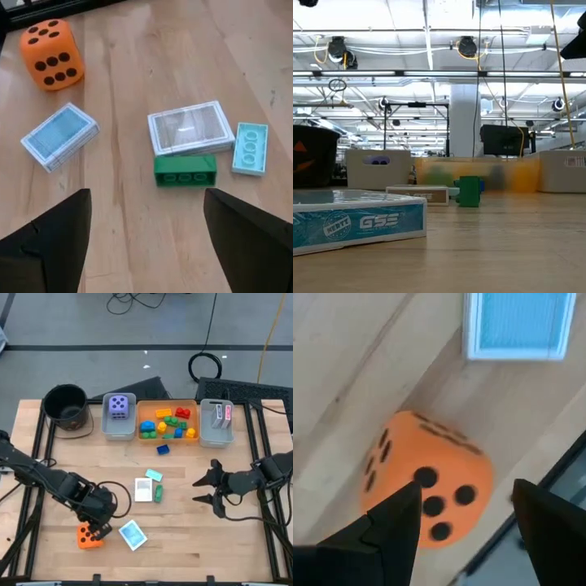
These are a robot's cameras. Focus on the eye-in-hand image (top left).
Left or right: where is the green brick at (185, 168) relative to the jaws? The answer is right.
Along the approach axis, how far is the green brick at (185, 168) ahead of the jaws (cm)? 16.2 centimeters along the approach axis.
